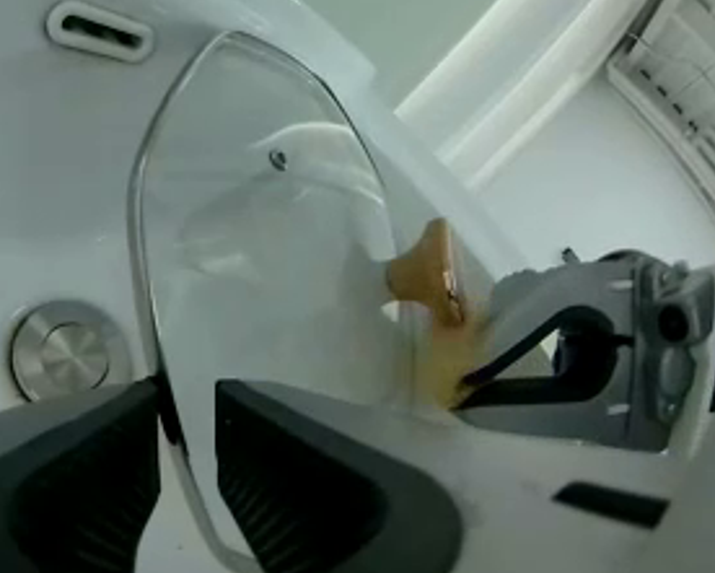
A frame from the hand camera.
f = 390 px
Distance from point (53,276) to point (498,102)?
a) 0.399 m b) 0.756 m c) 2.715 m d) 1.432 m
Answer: d) 1.432 m
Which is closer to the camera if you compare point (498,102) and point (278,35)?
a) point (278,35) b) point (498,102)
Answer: a) point (278,35)
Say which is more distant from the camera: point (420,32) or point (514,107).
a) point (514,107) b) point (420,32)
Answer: a) point (514,107)
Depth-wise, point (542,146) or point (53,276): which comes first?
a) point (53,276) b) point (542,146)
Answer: a) point (53,276)
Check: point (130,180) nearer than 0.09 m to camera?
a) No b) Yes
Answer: a) No
